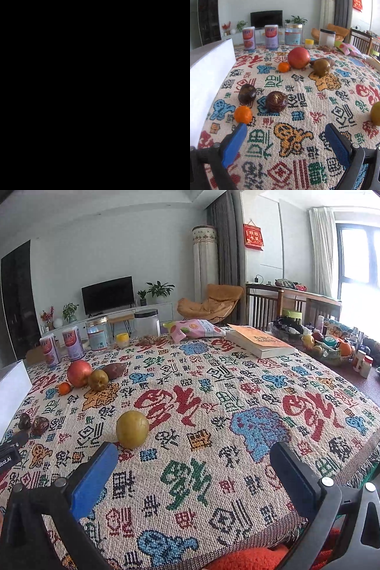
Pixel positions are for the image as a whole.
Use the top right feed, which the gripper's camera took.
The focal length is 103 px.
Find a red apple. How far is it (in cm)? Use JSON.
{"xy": [298, 57], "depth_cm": 27.1}
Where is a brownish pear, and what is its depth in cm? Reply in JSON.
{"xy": [321, 67], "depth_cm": 25.7}
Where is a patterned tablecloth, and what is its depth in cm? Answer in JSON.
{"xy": [295, 144], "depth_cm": 13.8}
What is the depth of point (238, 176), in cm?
9.5
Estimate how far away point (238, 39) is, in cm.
233.6
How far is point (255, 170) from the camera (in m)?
0.106
